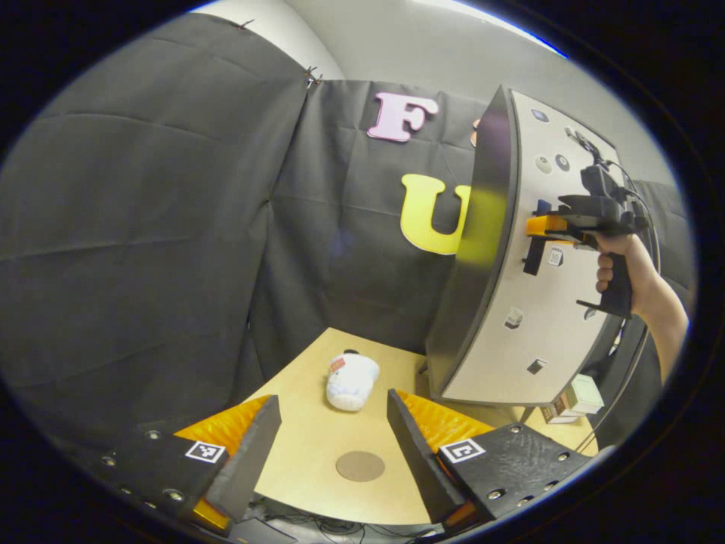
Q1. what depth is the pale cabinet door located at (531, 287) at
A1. Its depth is about 402 millimeters.

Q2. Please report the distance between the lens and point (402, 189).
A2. Its depth is about 881 millimeters.

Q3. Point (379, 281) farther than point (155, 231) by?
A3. It's 433 millimeters deeper.

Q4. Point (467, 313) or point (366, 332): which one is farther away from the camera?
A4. point (366, 332)

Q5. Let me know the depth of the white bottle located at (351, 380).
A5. About 534 millimeters from the camera.

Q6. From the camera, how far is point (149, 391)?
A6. Its depth is about 490 millimeters.

